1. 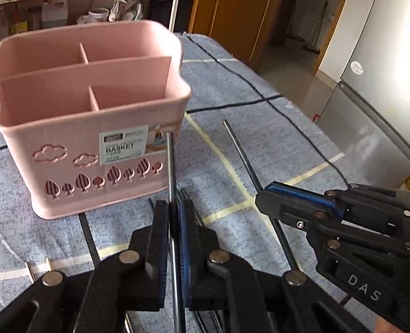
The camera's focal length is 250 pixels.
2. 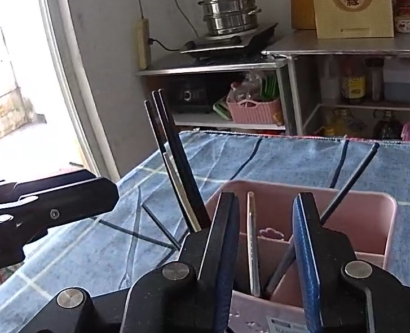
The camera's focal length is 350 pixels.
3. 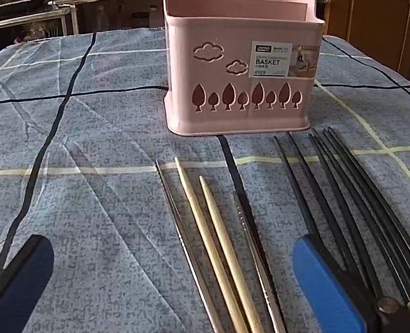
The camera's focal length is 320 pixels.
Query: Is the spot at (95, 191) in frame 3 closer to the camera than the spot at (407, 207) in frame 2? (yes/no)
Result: yes
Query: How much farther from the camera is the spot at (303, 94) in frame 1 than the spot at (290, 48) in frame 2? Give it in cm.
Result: 97.1 cm
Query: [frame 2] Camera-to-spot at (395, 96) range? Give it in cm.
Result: 130.8 cm
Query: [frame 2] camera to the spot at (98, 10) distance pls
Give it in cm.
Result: 133.0 cm
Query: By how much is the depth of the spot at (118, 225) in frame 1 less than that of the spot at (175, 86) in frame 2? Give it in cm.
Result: 144.5 cm
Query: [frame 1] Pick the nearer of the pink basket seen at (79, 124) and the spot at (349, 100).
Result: the pink basket seen at (79, 124)
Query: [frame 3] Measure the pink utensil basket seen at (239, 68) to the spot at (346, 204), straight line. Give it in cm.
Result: 14.3 cm
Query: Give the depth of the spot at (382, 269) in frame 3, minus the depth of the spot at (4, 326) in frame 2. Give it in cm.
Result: -19.0 cm
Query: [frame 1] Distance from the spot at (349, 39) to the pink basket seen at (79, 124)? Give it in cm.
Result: 289.0 cm
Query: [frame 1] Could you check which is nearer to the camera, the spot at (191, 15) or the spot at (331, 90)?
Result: the spot at (191, 15)
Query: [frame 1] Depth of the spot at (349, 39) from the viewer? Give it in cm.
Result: 210.0 cm
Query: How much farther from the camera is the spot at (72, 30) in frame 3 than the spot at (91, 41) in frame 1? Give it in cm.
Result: 92.6 cm
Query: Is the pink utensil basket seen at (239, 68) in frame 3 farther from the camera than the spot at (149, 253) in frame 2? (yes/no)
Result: no
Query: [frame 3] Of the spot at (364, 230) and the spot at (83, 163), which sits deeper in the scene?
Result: the spot at (83, 163)
